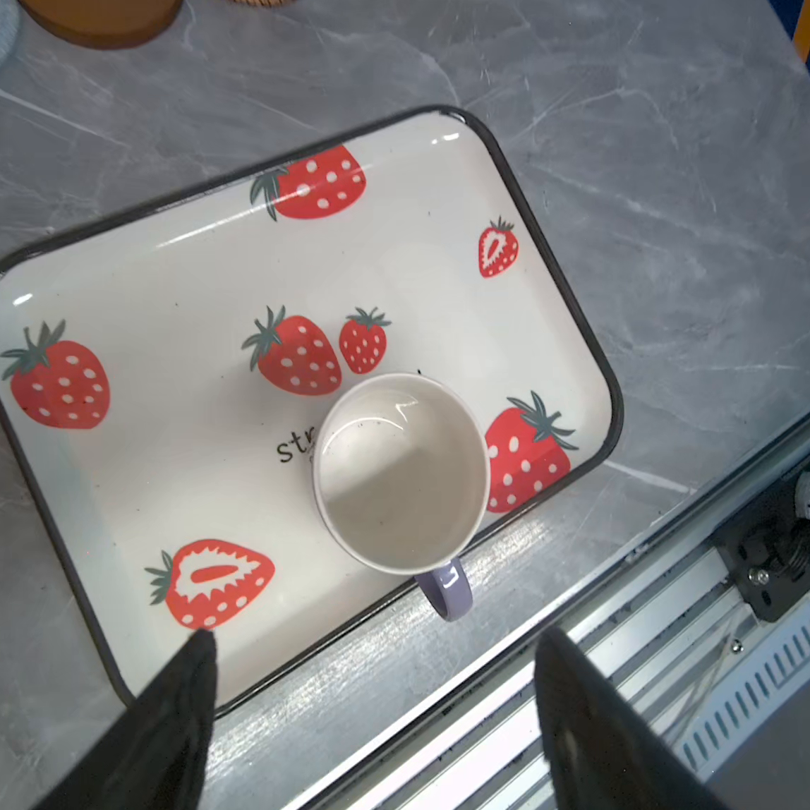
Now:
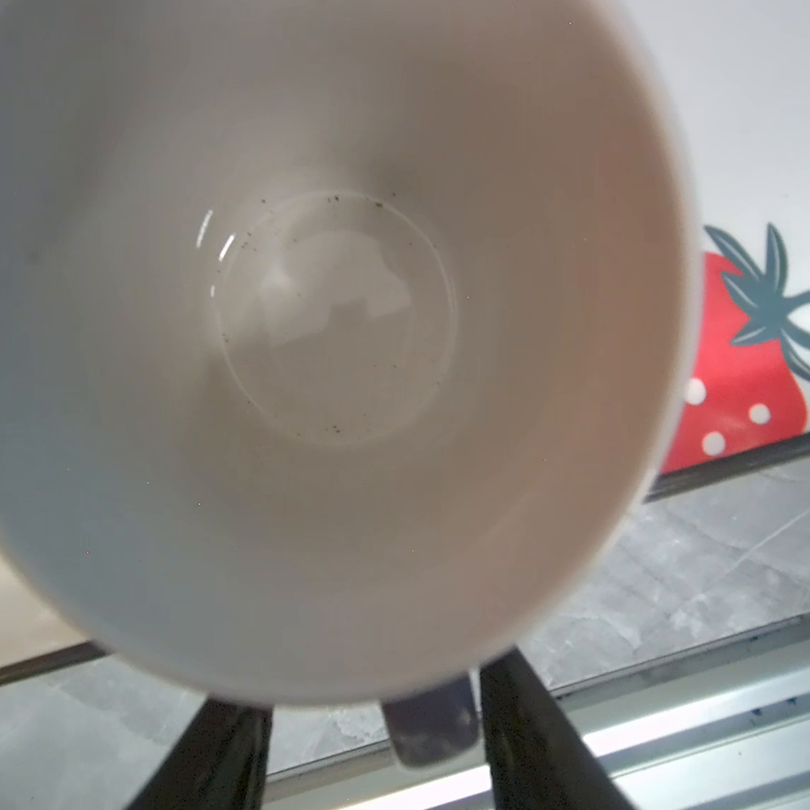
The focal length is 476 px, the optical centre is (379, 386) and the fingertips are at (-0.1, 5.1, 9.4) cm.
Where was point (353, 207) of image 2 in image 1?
[370, 423]
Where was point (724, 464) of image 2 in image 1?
[545, 493]
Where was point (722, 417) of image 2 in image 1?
[538, 473]
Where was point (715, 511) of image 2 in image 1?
[554, 518]
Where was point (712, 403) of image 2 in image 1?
[534, 469]
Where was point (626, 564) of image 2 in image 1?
[524, 555]
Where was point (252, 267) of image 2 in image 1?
[332, 461]
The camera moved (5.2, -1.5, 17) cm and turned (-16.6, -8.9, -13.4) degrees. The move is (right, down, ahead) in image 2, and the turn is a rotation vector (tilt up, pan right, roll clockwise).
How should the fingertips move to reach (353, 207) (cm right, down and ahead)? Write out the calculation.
In image 1: (370, 423)
Lens distortion: small
Corrected for the turn = (370, 423) rotated by (16.6, 8.9, 13.4) degrees = (453, 290)
Disparity in x = 453 - 353 = 100 px
Pixels from centre = 453 - 379 = 74 px
Depth = (focal length * move right - pixels from centre * move ahead) / disparity = (476 * 5.2 - 74 * 17) / 100 = (2475.2 - 1258) / 100 = 1217.2 / 100 = 12.2 cm
Right of the camera: about -0.7 cm
Down from the camera: about -4.3 cm
From the fingertips = (right, down, depth) - fingertips = (-0.7, -4.3, 12.2) - (-0.1, 5.1, 9.4) = (-0.6, -9.4, 2.8) cm
Between the fingers? no
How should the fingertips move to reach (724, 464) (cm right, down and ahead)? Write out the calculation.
In image 1: (545, 493)
Lens distortion: small
Corrected for the turn = (545, 493) rotated by (16.6, 8.9, 13.4) degrees = (611, 402)
Disparity in x = 611 - 724 = -113 px
Pixels from centre = 611 - 379 = 232 px
Depth = (focal length * move right - pixels from centre * move ahead) / disparity = (476 * 5.2 - 232 * 17) / (-113) = (2475.2 - 3944) / (-113) = -1468.8 / (-113) = 13.0 cm
Right of the camera = (x - centre x) * depth / focal length = (724 - 379) * 13.0 / 476 = 9.4 cm
Down from the camera = (y - centre y) * depth / focal length = (464 - 386) * 13.0 / 476 = 2.1 cm
From the fingertips = (right, down, depth) - fingertips = (9.4, 2.1, 13.0) - (-0.1, 5.1, 9.4) = (9.5, -3.0, 3.6) cm
Between the fingers? no
